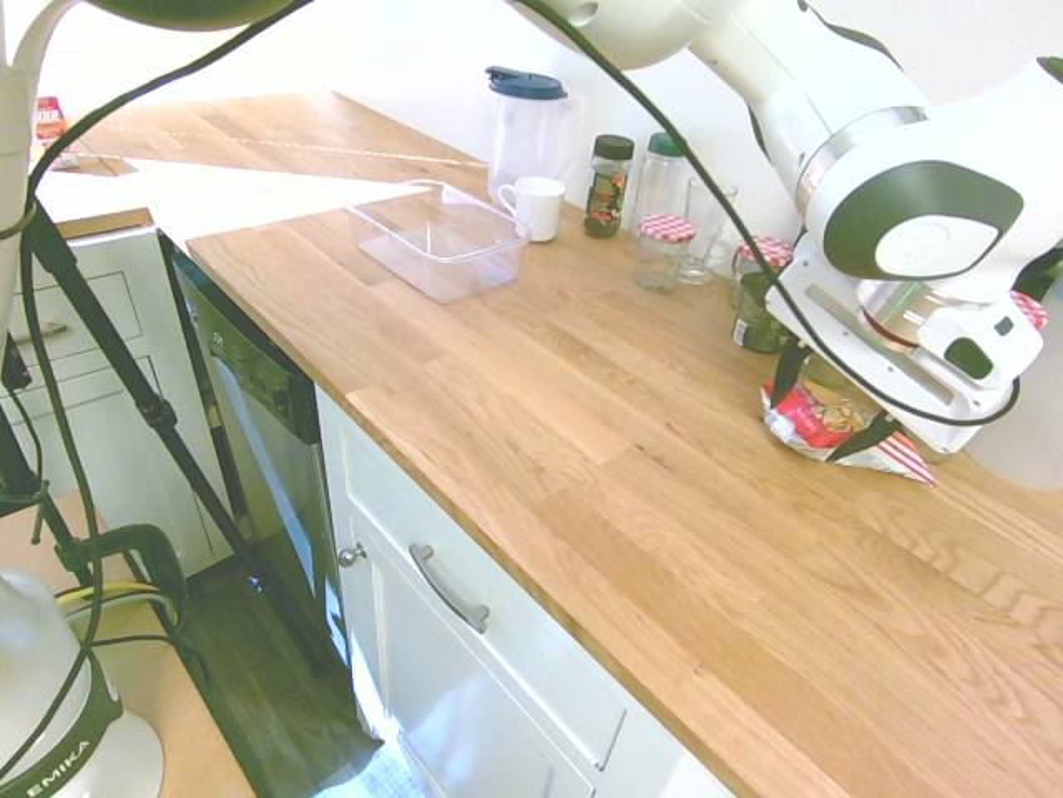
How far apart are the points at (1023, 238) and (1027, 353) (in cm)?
9.5
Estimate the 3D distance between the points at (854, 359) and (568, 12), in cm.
39.2
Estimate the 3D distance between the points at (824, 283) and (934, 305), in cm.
9.8
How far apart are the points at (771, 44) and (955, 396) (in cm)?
28.8
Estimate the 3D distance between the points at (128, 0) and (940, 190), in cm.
37.3
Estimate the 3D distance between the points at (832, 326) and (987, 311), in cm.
11.3
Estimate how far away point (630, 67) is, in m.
0.299
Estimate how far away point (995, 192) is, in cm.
35.5
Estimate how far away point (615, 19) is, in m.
0.260
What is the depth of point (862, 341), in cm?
52.2
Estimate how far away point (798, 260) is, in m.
0.540
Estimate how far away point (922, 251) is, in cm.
37.6
